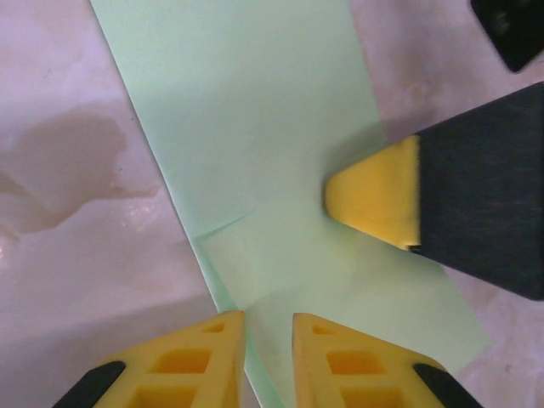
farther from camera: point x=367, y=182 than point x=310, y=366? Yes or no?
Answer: yes
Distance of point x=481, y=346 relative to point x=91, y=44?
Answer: 232 mm
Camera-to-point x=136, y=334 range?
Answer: 95 mm
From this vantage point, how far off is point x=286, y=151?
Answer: 122 mm
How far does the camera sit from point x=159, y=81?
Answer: 100 mm
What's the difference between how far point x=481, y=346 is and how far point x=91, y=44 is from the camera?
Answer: 97 mm
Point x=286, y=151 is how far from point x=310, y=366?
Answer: 77 mm
